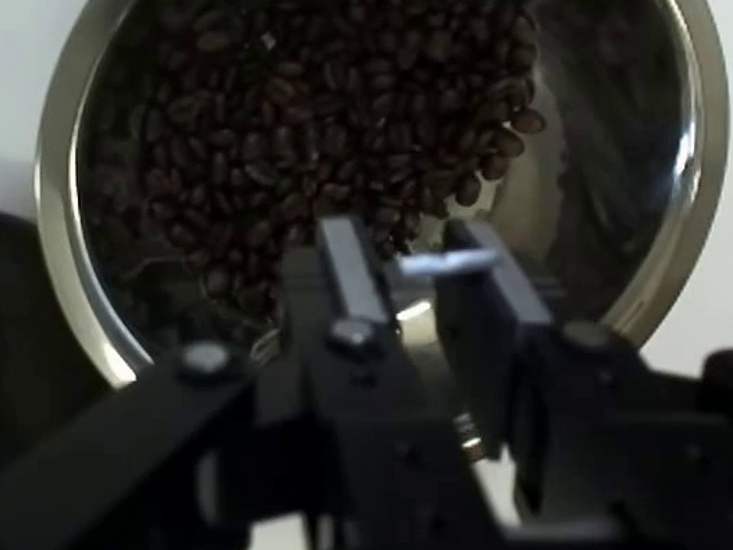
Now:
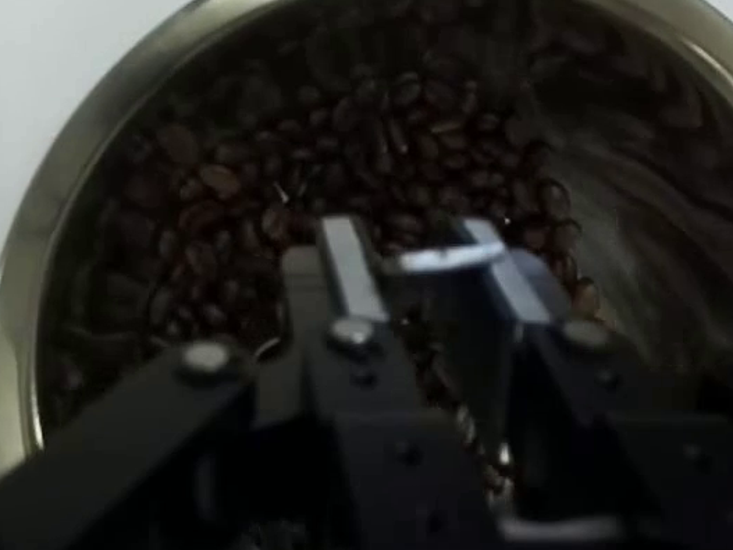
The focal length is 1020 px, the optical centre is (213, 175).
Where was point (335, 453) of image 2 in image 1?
on the gripper
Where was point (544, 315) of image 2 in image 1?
on the gripper
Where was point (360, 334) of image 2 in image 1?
on the gripper
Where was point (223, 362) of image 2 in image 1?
on the gripper
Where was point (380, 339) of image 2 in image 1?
on the gripper
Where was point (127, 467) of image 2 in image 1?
on the gripper
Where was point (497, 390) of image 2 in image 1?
on the gripper
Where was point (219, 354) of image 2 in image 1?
on the gripper
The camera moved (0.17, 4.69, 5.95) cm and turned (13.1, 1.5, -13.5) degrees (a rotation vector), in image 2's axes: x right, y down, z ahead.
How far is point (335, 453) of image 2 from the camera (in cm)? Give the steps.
Same point in image 1: it moves with the camera, so can't triangulate
Estimated depth ≈ 10.2 cm
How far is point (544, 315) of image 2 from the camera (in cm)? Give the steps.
Same point in image 1: it moves with the camera, so can't triangulate
Estimated depth ≈ 13.6 cm
